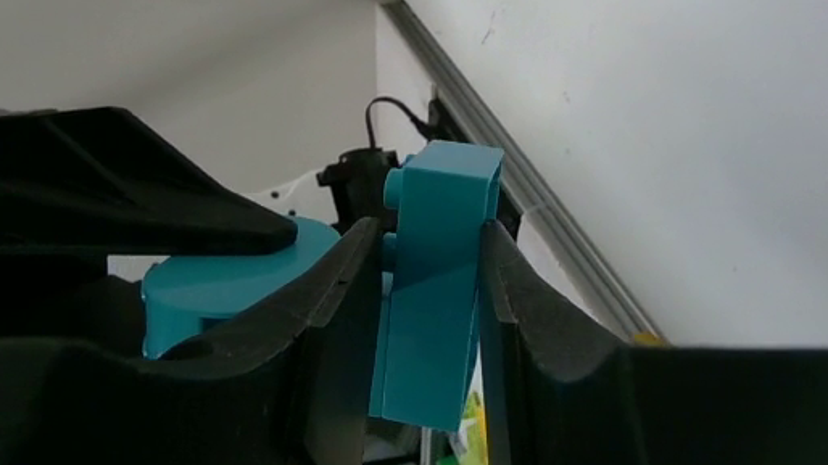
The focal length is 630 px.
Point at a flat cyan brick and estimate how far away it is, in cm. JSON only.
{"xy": [438, 300], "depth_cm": 14.2}
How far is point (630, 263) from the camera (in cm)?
41.0
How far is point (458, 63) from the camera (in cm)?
61.3
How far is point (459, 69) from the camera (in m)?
0.613
